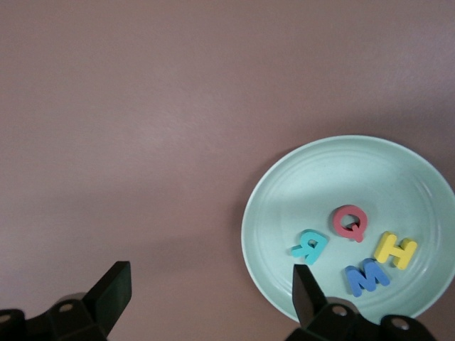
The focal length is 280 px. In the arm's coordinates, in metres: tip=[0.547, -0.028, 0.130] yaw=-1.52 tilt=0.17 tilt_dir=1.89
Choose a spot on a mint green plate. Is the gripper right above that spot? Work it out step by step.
Mint green plate: at (373, 174)
Spot straight below the gripper: (241, 213)
Offset right in the picture ~ 0.130 m
Offset up in the picture ~ 0.044 m
Picture right, in the arm's axes = (cos(yaw), sin(yaw)) = (cos(-1.52), sin(-1.52)) = (0.051, -0.999)
Picture up, in the arm's axes = (-sin(yaw), cos(yaw)) = (0.999, 0.051)
Move = offset right * picture right + offset up * picture up = 0.130 * (0.051, -0.999) + 0.044 * (0.999, 0.051) = (0.051, -0.128) m
Goal = tip + move = (0.547, -0.028) + (0.051, -0.128) = (0.598, -0.156) m
Length of the move = sqrt(0.051**2 + (-0.128)**2) = 0.138 m
Lined up (within 0.02 m)? 0.138 >= 0.02, so no
